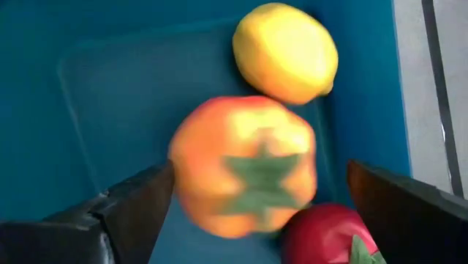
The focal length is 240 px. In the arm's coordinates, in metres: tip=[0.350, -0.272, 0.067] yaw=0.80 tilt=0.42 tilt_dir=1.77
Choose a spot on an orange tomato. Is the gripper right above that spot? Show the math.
Orange tomato: pixel (245, 165)
Where the gripper would land: (254, 171)
Gap right in the picture ≈ -0.004 m
Gap up in the picture ≈ 0.003 m
Picture right, in the arm's axes = (cos(yaw), sin(yaw)) = (cos(0.80), sin(0.80)) = (0.697, 0.717)
Picture up, in the arm's axes = (-sin(yaw), cos(yaw)) = (-0.717, 0.697)
Move = gap right · picture right + gap up · picture up = -0.004 · (0.697, 0.717) + 0.003 · (-0.717, 0.697) = (-0.005, -0.001) m
New position = tip + move = (0.350, -0.272) + (-0.005, -0.001) = (0.345, -0.273) m
Length of the move = √((-0.005)² + (-0.001)²) = 0.005 m
Lined up (within 0.02 m)? 0.005 < 0.02, so yes
